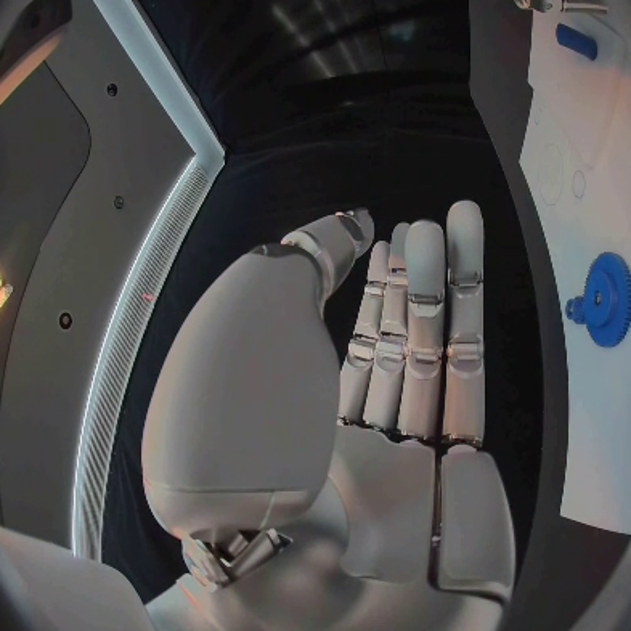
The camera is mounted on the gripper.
Question: Please report the distance between the lens and point 445,93. [centimeters] Number only.
Answer: 71.7

Question: Could you work out the distance between point 315,114 and point 365,174, in centimeters? Number only.
Answer: 59.5

Question: What is the depth value of point 280,151, in centimeters? Number only.
Answer: 107.8

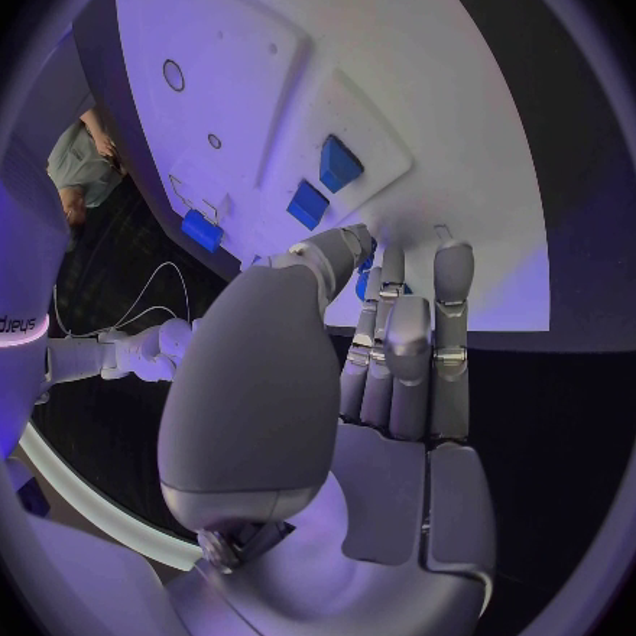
Question: Please report the distance between the lens and point 273,129. [centimeters] Number only.
Answer: 9.5

Question: Could you work out the distance between point 376,234 and point 166,171, in centimeters? Number only.
Answer: 27.8

Question: What is the depth value of point 166,171, in centimeters? Number only.
Answer: 19.0

